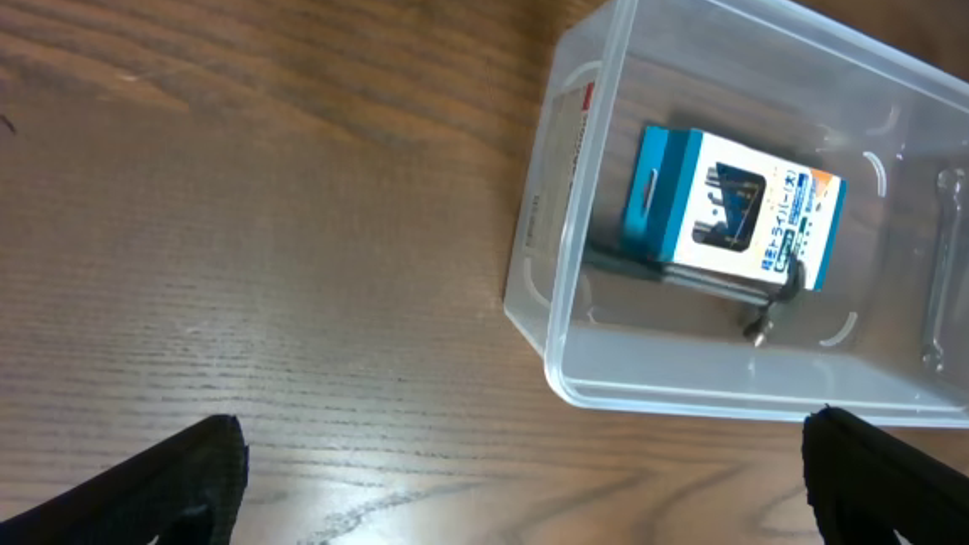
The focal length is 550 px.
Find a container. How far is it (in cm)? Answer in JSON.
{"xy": [698, 54], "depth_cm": 31.9}
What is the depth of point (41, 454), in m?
0.236
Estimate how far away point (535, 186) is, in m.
0.297
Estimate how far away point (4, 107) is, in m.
0.218
